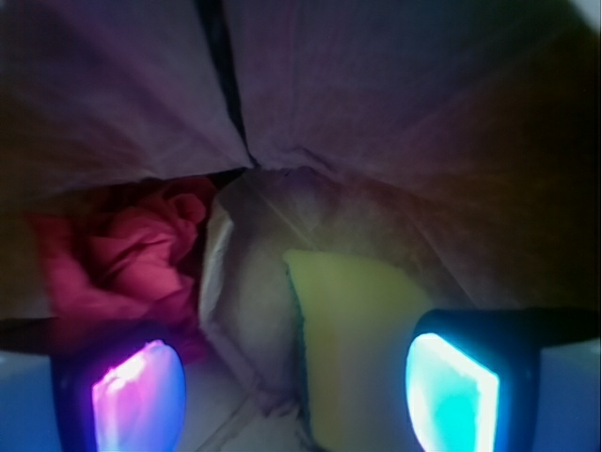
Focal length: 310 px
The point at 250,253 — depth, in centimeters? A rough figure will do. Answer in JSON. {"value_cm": 11}
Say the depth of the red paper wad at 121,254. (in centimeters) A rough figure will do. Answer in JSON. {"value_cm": 7}
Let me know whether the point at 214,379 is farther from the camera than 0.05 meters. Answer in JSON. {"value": true}
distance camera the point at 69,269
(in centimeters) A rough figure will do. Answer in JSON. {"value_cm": 6}
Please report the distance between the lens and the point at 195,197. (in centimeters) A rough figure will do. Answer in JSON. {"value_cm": 9}
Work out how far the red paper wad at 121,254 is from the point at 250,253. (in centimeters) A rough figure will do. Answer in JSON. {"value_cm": 5}
